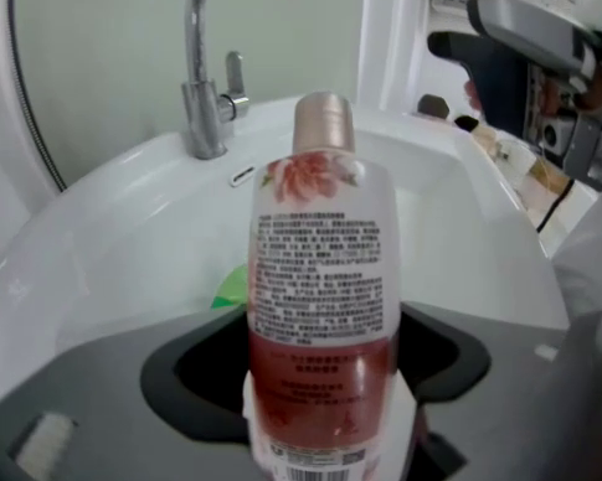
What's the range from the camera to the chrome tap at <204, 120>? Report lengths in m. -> About 0.202 meters.
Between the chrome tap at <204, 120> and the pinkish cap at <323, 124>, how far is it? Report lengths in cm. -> ~20.5 centimeters
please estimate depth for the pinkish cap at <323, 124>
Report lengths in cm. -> The camera is 8.6 centimeters from the pinkish cap at <323, 124>.
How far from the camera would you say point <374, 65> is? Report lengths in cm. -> The depth is 84.2 centimeters.
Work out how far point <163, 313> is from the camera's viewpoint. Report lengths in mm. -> It's 195 millimeters away.
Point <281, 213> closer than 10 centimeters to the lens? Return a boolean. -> true
